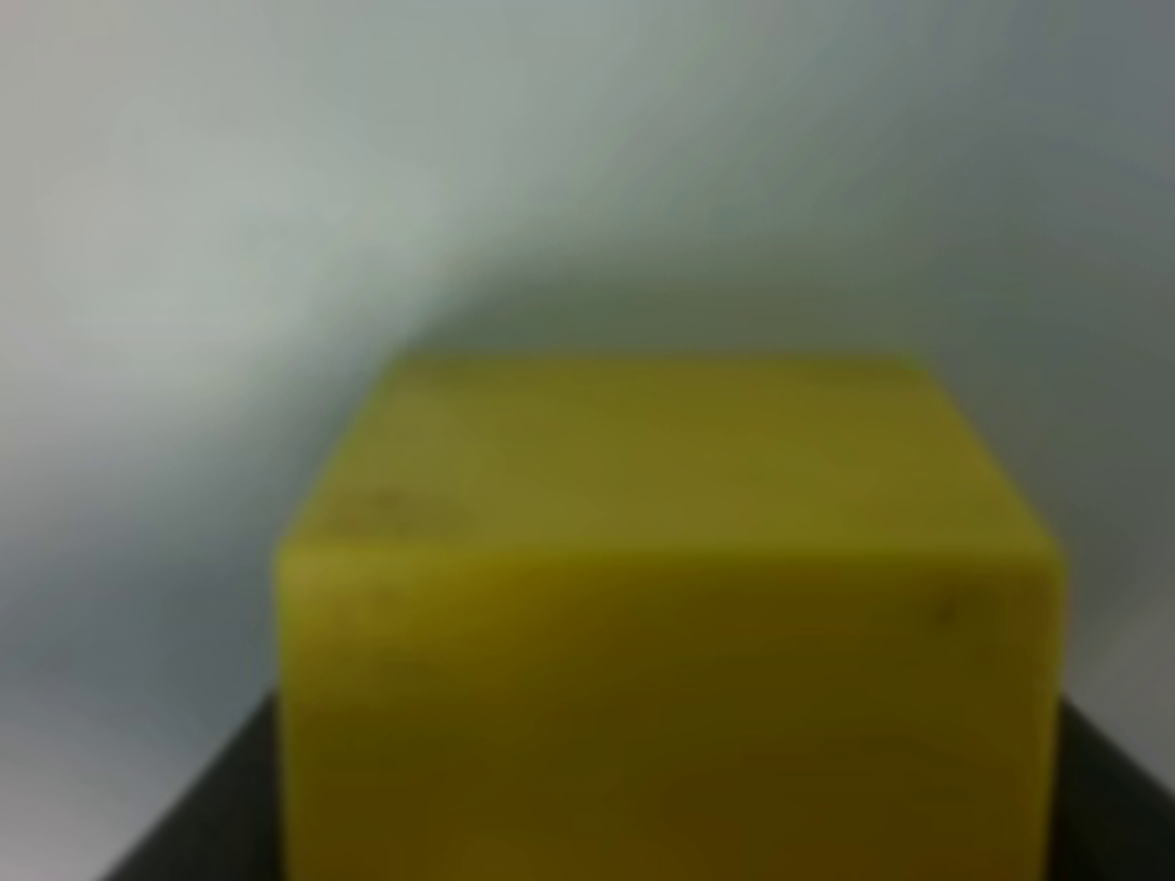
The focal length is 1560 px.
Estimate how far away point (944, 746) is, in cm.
8.8
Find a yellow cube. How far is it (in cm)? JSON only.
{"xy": [665, 642], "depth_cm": 8.6}
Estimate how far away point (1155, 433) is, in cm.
12.0
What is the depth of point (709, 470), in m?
0.097
